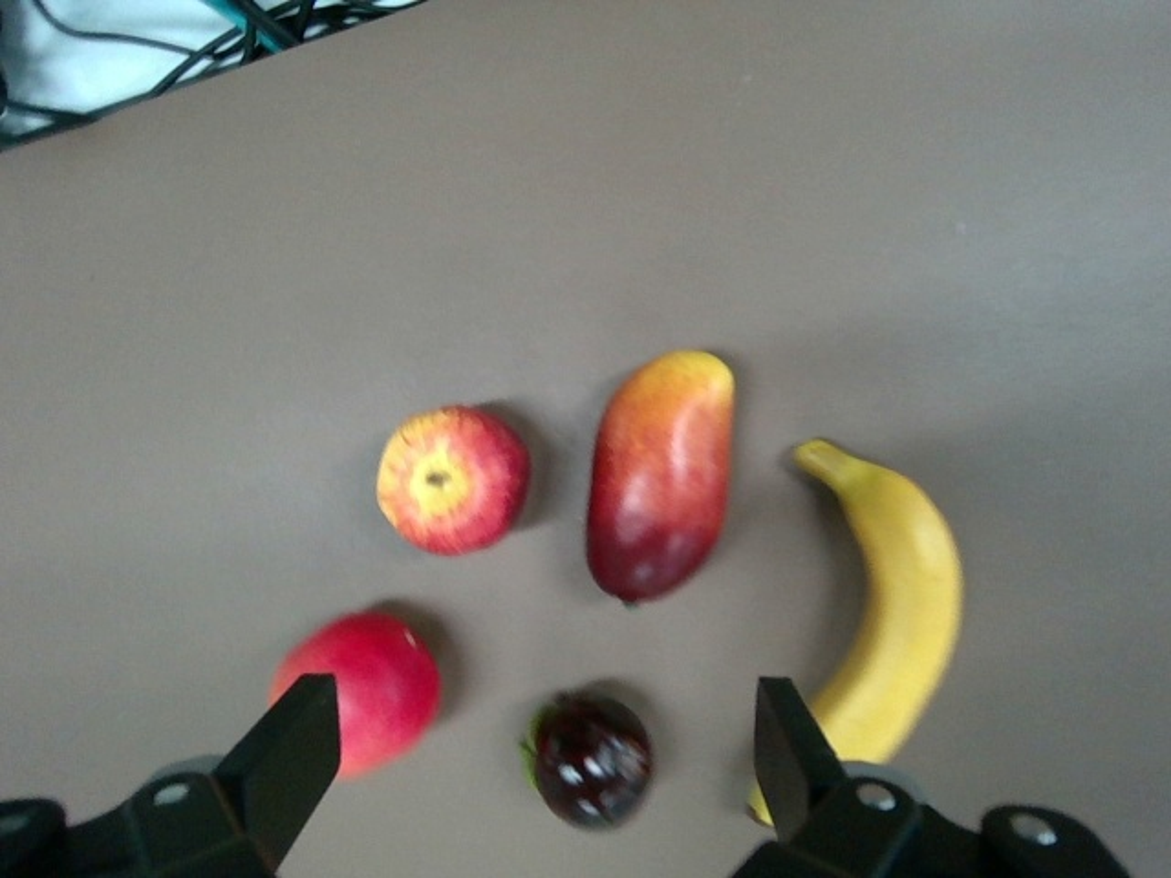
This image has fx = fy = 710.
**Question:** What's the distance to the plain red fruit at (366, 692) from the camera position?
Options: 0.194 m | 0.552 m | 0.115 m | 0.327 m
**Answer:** 0.327 m

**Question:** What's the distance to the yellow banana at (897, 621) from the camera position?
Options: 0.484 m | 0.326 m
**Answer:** 0.326 m

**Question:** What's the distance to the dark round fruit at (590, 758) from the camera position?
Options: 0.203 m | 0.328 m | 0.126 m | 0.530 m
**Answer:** 0.328 m

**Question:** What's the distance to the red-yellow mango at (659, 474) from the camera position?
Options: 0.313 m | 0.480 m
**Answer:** 0.313 m

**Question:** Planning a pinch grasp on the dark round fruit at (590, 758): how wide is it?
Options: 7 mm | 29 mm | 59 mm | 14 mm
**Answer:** 59 mm

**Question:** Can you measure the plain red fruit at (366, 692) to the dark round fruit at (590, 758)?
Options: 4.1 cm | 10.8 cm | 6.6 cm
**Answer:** 10.8 cm

